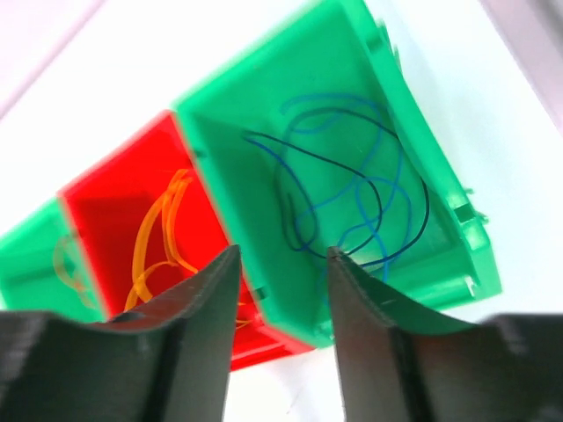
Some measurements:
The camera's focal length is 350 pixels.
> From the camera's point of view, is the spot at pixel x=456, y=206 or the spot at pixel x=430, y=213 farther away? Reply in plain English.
Comparing the spot at pixel x=430, y=213 with the spot at pixel x=456, y=206, the object at greater depth is the spot at pixel x=430, y=213.
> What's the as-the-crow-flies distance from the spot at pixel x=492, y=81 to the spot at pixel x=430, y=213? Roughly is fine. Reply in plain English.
The spot at pixel x=430, y=213 lies at a distance from the spot at pixel x=492, y=81 of about 0.09m.
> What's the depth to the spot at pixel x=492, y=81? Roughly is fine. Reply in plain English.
The depth of the spot at pixel x=492, y=81 is 0.21m.
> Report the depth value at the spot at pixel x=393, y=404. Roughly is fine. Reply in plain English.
Along the camera's viewing axis, the spot at pixel x=393, y=404 is 0.07m out.
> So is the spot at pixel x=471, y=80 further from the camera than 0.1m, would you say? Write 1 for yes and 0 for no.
1
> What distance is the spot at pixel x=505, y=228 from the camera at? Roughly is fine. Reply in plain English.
The spot at pixel x=505, y=228 sits 0.22m from the camera.
